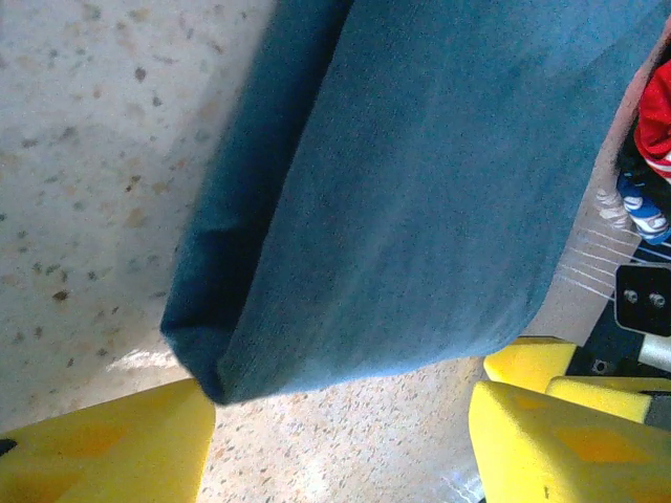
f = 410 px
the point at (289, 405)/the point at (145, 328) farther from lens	the point at (289, 405)
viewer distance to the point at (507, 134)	15.5cm
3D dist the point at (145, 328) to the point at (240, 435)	6.1cm
